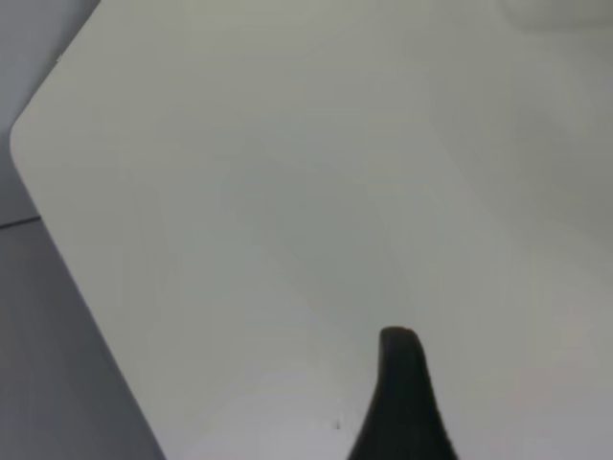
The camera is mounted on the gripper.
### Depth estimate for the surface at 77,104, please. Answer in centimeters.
Close to 53.7 cm.

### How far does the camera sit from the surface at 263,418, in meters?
The surface at 263,418 sits about 0.511 m away.

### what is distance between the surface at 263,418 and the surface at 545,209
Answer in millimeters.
The distance is about 298 mm.

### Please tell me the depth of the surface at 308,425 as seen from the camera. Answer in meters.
Around 0.485 m.

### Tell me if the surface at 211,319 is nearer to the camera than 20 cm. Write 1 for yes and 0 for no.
0

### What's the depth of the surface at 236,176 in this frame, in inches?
Somewhere near 18.2 in.

